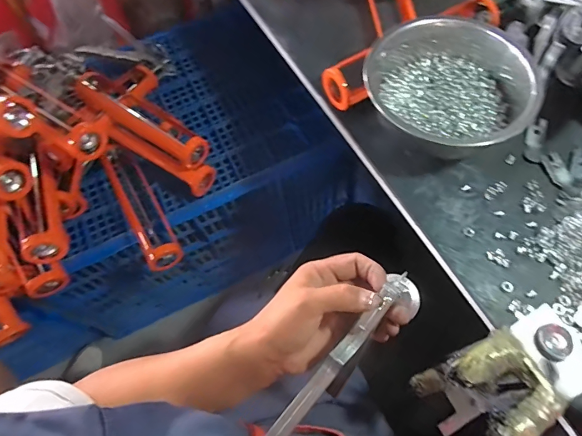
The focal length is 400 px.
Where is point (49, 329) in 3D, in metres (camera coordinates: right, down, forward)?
(-0.493, 0.227, 0.830)

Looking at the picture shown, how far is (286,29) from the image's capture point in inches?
23.46

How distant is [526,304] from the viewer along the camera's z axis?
389 mm

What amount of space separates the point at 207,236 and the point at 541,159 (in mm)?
568

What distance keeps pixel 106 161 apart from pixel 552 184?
0.684 meters

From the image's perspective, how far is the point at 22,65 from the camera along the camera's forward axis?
68.0 centimetres

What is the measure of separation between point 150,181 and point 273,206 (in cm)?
23.5

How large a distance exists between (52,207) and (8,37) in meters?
0.487

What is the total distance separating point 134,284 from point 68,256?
19.5 centimetres

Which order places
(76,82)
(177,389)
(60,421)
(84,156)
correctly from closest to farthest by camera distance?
1. (60,421)
2. (177,389)
3. (84,156)
4. (76,82)

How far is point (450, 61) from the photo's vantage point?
497 mm

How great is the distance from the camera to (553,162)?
452mm

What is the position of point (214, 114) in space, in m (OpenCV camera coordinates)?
(-0.149, -0.202, 0.769)

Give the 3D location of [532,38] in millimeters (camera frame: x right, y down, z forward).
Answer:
(314, -233, 499)

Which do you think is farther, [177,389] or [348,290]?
[177,389]

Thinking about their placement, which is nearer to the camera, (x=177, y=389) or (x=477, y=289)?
(x=177, y=389)

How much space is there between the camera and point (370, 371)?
28.14 inches

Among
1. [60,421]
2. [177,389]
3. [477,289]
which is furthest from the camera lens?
[477,289]

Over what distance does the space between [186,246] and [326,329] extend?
1.592 ft

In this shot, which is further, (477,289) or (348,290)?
(477,289)

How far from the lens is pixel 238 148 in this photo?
2.407ft

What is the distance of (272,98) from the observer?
0.774 m

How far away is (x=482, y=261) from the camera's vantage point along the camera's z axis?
411mm
